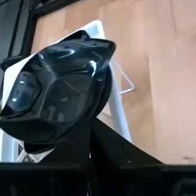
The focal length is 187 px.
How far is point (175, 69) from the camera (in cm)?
28.5
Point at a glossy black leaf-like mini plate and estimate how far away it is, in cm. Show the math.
Pixel: (53, 92)
Opposite edges: (17, 139), (104, 39)
Size in pixels = √((104 - 17)² + (139 - 39)²) = 133 px
Actual size ≈ 9.8 cm
Depth = focal length × actual size / size in pixels = 187 × 9.8 / 133 = 13.8 cm
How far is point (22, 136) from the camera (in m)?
0.134
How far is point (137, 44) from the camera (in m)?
0.337
